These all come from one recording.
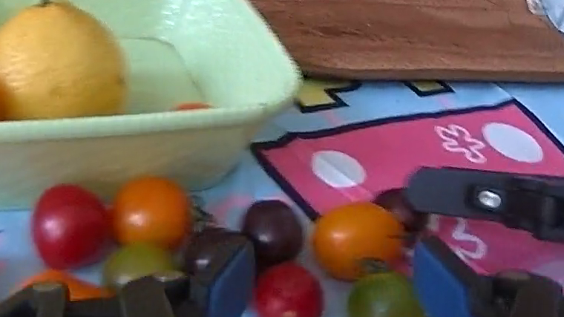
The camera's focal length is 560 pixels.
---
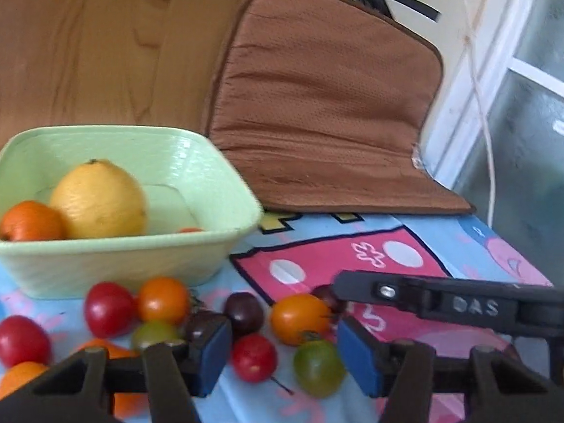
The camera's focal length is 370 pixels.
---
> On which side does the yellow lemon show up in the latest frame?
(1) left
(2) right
(1) left
